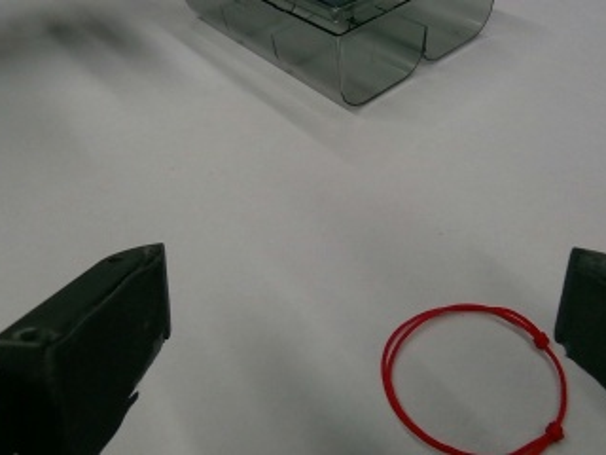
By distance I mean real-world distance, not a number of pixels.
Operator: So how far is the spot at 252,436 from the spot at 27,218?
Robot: Approximately 15.8 centimeters
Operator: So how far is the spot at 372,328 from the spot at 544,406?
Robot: Approximately 5.7 centimeters
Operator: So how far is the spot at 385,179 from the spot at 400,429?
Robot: Approximately 10.6 centimeters
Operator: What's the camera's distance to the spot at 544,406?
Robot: Approximately 12.1 centimeters
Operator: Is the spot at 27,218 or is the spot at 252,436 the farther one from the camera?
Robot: The spot at 27,218
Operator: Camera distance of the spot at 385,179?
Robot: Approximately 18.8 centimeters
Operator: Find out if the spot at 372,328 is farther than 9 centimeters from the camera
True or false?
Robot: True
